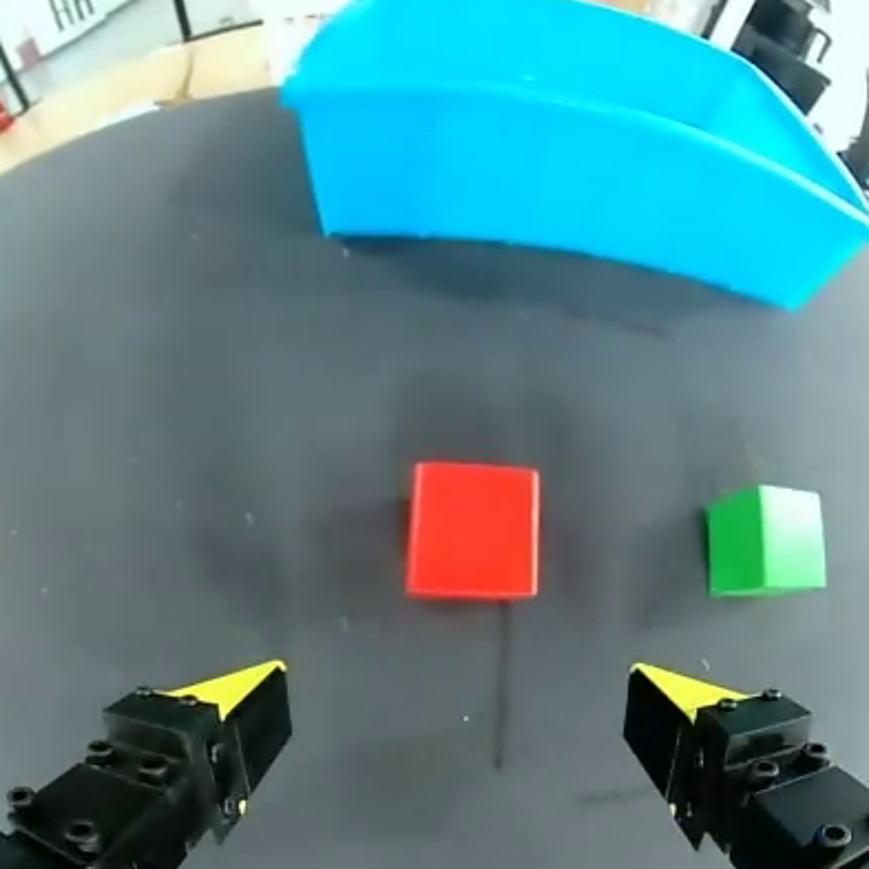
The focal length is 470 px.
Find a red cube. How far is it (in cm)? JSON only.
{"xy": [476, 529], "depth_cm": 10.5}
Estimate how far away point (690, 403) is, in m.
0.152
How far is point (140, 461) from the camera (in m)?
0.129
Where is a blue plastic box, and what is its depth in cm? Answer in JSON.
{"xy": [571, 144], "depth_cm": 11.1}
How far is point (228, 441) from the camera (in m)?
0.133
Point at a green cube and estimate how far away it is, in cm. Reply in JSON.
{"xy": [768, 538], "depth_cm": 11.2}
